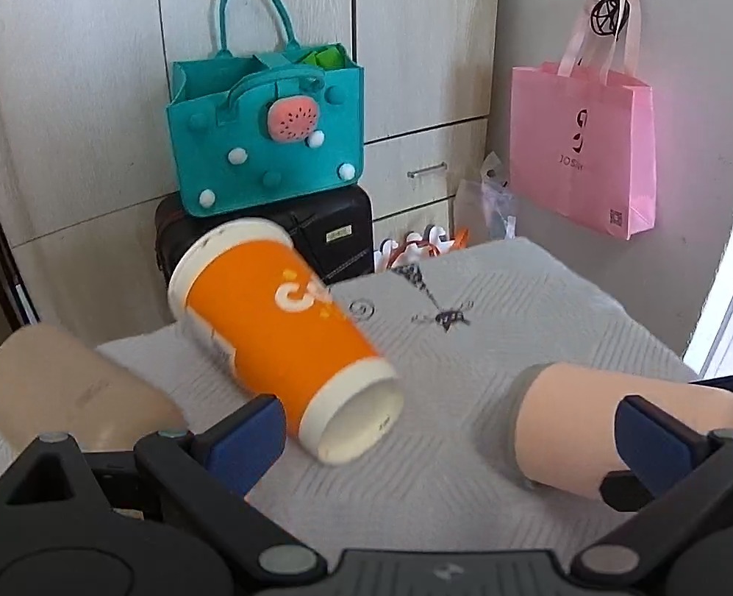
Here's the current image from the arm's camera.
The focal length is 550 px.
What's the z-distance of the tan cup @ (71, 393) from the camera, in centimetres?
22.6 cm

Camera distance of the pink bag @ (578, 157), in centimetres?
88.6 cm

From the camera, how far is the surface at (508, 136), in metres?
1.118 m

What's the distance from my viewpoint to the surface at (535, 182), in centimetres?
101.3 cm

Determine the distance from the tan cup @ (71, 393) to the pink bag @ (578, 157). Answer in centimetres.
88.0 cm

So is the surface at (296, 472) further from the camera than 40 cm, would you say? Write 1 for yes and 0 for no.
0

